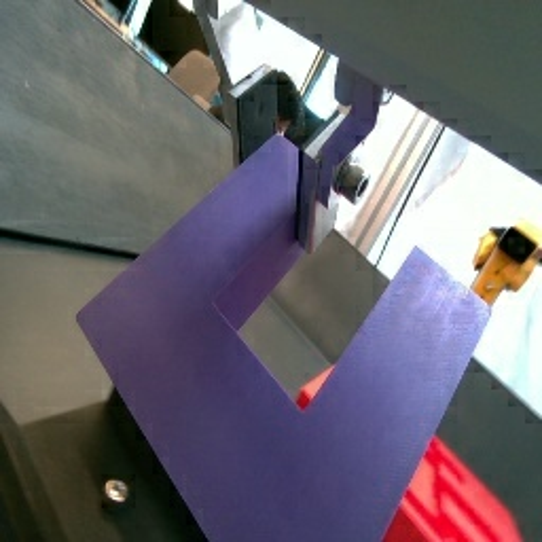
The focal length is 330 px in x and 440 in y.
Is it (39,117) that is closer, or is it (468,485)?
(39,117)

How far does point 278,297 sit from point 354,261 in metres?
0.145

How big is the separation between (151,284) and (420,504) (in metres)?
0.294

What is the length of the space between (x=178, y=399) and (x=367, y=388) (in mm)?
56

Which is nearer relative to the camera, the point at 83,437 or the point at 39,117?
the point at 83,437

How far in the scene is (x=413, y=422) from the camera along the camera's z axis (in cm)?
9.4

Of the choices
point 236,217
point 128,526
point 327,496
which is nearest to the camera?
point 327,496

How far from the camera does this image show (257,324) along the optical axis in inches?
18.97

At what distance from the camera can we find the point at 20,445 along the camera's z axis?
15.4cm

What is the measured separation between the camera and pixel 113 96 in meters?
0.377

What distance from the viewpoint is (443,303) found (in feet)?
0.367

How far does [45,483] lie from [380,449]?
15.0 centimetres

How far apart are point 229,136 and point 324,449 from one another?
58.7 cm

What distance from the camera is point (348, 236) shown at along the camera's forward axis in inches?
25.48

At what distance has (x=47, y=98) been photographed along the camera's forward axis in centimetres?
30.4

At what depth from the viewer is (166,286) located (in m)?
0.113

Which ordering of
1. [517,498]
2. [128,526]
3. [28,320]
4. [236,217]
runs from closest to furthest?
[236,217] < [128,526] < [28,320] < [517,498]

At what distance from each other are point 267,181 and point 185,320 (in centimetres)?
5.6

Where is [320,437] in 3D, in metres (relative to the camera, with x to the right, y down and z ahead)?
(0.016, 0.035, 0.092)

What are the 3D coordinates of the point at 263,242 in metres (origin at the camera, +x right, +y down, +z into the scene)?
(-0.001, -0.008, 0.122)

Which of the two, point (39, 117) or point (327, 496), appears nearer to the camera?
point (327, 496)

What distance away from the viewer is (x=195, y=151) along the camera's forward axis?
1.689 ft

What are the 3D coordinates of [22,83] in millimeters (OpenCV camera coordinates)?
(-211, -122, 285)
